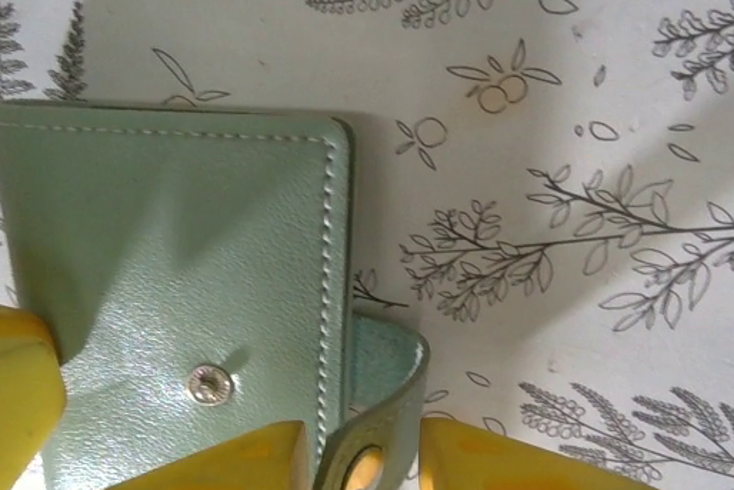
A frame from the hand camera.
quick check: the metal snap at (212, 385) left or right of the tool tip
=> left
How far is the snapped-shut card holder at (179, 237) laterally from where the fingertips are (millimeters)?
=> 34 mm to the left
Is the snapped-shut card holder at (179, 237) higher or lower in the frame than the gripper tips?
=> higher
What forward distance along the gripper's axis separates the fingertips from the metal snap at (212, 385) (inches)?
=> 0.7 in
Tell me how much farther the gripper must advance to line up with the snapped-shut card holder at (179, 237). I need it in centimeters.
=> 2.4 cm
